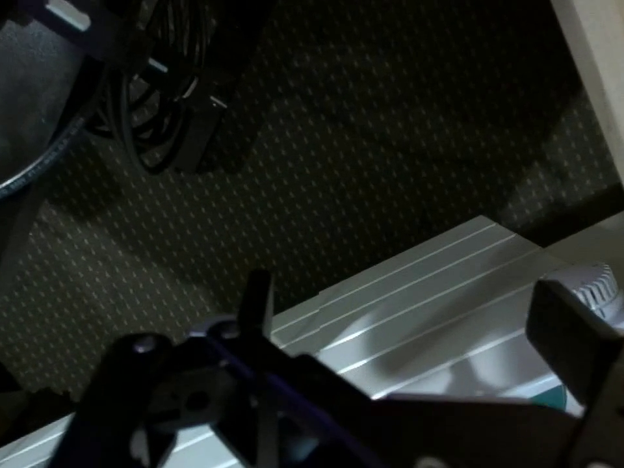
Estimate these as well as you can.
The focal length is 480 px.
Which is the closer of the two, the spot at [84, 28] or the spot at [389, 294]? Format: JSON
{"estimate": "spot at [84, 28]"}
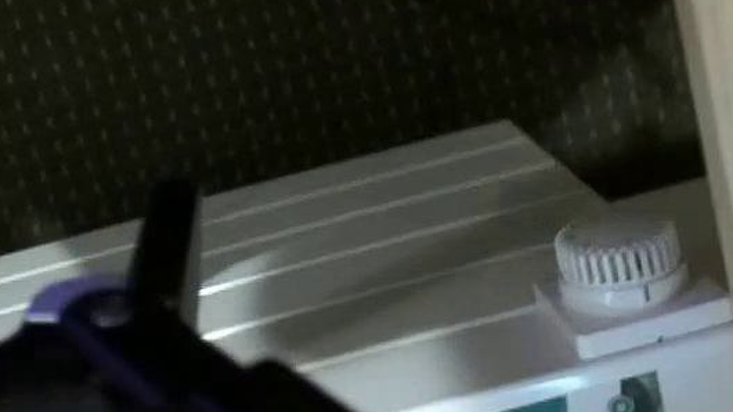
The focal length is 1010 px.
Which is the closer of the two, the spot at [448, 235] or the spot at [335, 136]? Format: JSON
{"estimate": "spot at [448, 235]"}
